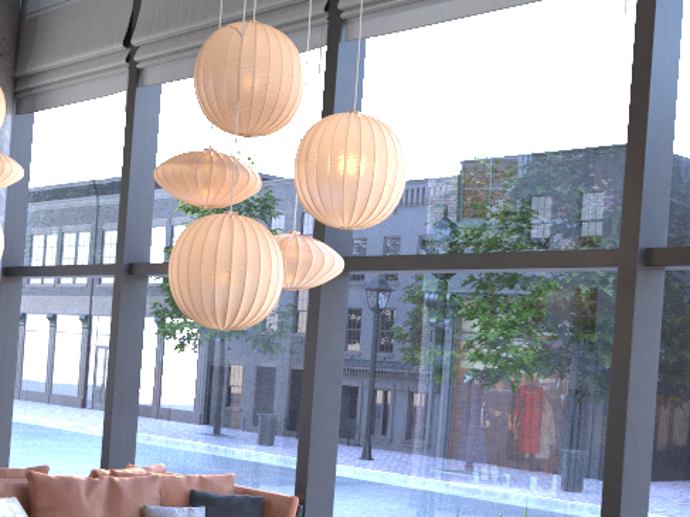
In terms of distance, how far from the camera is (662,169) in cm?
533

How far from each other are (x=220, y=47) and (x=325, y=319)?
1.98 m

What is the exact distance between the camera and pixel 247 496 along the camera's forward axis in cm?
671

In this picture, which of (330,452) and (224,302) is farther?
(330,452)

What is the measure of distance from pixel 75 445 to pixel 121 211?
21.0 metres

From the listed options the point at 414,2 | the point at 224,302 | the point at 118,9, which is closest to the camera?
the point at 224,302

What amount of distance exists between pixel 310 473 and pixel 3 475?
63.6 inches

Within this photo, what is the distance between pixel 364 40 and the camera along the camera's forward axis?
276 inches

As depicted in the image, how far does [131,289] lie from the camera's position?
8395mm

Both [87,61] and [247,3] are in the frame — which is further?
[87,61]

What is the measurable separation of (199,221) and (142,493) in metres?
2.06

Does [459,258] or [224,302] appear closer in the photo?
[224,302]

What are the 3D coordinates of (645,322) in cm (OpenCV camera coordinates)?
(127, 27, 524)

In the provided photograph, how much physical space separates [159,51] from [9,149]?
2.03m

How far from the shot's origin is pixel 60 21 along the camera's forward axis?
9.36m

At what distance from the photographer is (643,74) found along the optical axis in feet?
17.4

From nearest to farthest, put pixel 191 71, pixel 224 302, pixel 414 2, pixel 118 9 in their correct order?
pixel 224 302, pixel 414 2, pixel 191 71, pixel 118 9

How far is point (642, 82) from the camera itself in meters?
5.31

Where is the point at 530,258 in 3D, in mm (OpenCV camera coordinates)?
(848, 1, 5727)

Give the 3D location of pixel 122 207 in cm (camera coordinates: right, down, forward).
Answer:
(-147, -33, 843)

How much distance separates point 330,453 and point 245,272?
2109 millimetres

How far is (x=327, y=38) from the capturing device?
274 inches

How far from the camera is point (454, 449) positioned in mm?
6158
